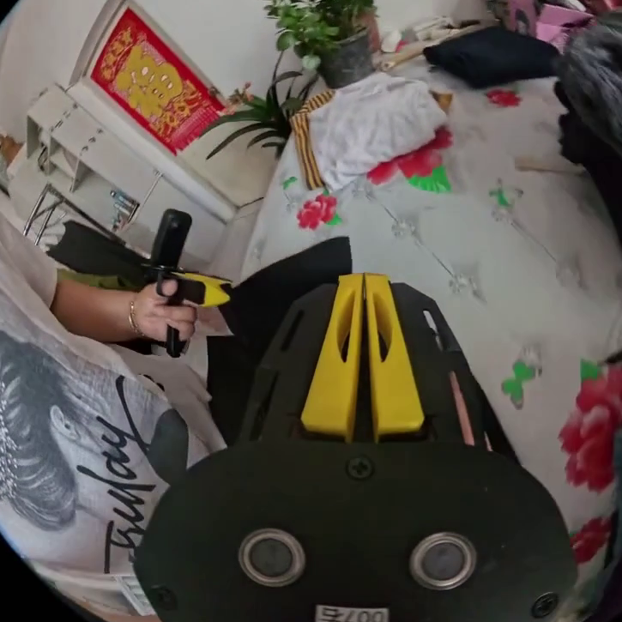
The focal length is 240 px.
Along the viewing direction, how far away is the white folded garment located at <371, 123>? 31 centimeters
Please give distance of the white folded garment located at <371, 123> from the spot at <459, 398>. 42 centimeters
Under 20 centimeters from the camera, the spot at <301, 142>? no
